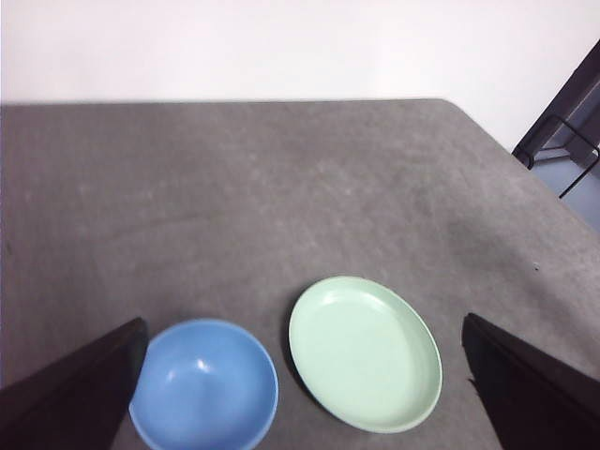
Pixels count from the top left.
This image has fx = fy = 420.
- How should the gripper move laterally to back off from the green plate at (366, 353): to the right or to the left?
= left
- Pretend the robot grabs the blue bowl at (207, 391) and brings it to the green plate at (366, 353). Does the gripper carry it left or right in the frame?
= right
